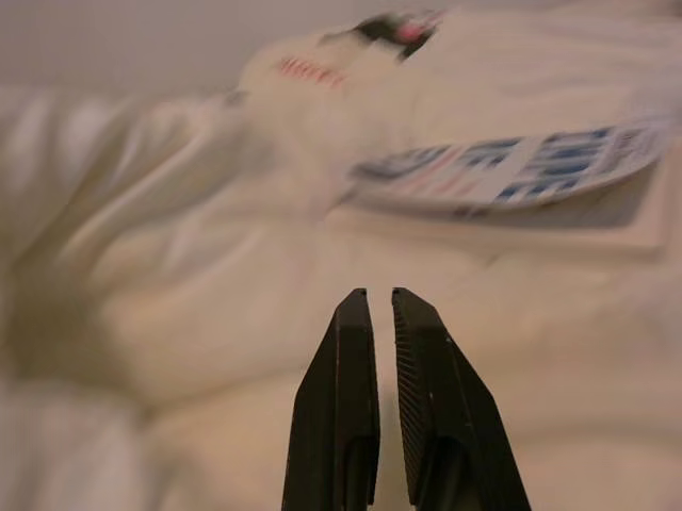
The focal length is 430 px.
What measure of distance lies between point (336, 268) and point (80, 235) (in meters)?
0.11

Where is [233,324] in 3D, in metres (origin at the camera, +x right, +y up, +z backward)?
(-0.041, -0.030, -0.172)

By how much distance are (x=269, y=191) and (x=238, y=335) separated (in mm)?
88

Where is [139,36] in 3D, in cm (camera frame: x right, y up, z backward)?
(-36.6, 39.1, -80.0)

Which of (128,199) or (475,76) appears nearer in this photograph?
(128,199)

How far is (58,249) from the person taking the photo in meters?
0.17

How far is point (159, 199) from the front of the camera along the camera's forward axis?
0.20 metres

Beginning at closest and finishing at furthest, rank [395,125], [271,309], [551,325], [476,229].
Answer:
[551,325], [271,309], [476,229], [395,125]

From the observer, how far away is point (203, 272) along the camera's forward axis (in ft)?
0.60

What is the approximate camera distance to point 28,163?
16.0 cm

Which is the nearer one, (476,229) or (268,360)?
(268,360)

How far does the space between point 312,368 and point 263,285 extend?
10.8cm

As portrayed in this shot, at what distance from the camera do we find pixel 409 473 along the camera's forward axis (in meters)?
0.08

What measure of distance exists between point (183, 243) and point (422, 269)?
0.11 meters

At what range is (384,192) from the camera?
9.43 inches

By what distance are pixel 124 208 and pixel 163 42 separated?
74.2 cm

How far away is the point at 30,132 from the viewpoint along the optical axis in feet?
0.53

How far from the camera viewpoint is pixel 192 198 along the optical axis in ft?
0.68

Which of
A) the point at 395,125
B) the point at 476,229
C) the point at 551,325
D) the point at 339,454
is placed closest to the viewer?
the point at 339,454

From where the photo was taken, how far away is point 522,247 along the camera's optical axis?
0.19 meters

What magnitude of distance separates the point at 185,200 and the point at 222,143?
44mm

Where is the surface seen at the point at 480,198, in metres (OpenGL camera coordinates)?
(0.068, 0.024, -0.207)

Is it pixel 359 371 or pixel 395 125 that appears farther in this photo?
pixel 395 125
